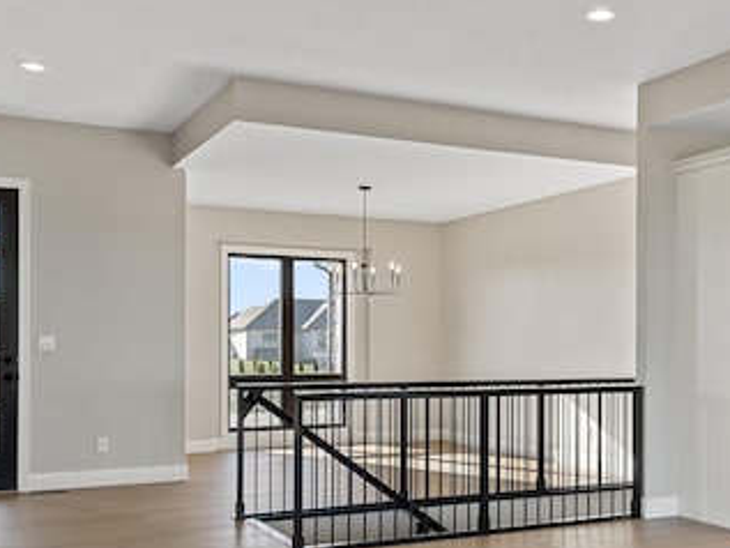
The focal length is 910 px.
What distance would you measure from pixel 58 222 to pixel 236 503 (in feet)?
9.42

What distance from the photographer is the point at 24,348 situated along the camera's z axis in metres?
7.64

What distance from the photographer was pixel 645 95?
618cm

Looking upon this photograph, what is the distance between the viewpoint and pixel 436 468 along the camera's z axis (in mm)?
8486

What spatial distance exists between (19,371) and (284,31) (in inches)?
153

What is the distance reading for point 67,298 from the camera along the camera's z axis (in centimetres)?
781

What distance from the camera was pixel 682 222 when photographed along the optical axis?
19.9 ft

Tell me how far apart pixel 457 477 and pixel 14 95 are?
15.0ft

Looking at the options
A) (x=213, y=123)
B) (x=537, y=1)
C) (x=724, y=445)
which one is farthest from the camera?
(x=213, y=123)

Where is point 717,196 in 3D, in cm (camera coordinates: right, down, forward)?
(231, -51, 581)

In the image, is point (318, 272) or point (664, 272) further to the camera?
point (318, 272)

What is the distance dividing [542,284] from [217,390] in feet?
13.0

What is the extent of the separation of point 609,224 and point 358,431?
4390 mm

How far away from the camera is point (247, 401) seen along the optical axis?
6.56 meters

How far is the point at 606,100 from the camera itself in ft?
21.9

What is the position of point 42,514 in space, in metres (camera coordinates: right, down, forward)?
(-2.21, 1.68, 6.44)

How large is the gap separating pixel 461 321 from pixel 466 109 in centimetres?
488

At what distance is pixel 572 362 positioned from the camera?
9.30m

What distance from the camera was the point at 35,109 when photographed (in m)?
7.53

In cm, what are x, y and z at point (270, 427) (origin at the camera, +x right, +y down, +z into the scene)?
(-110, 182, 1081)

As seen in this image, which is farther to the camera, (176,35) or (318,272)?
(318,272)

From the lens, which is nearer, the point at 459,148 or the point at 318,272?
the point at 459,148

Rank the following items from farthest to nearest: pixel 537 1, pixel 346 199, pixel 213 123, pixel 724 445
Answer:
1. pixel 346 199
2. pixel 213 123
3. pixel 724 445
4. pixel 537 1
